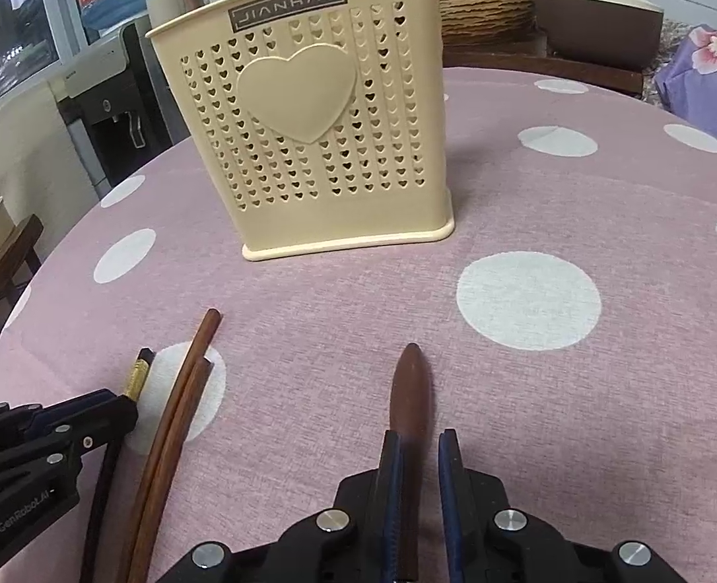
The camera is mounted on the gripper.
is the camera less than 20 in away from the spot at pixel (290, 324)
yes
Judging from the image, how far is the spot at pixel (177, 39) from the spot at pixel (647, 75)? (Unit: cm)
I'd say 70.9 cm.
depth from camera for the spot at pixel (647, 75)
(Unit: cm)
About 49.3 cm from the camera.
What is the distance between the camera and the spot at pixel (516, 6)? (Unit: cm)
Looks like 60.7 cm.
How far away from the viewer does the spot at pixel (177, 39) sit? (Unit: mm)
Looks like 152 mm.
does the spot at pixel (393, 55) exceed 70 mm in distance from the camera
yes
